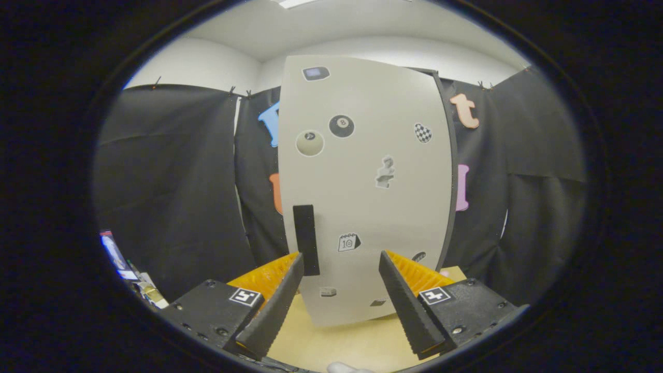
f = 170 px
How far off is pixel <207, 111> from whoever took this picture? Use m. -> 0.694 meters
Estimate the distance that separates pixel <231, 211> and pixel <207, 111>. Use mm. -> 757 millimeters
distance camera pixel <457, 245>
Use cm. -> 77.3 centimeters
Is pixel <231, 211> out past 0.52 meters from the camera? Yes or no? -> Yes
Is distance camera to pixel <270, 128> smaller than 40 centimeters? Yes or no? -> No
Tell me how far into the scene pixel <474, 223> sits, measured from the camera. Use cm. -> 72.7 centimeters
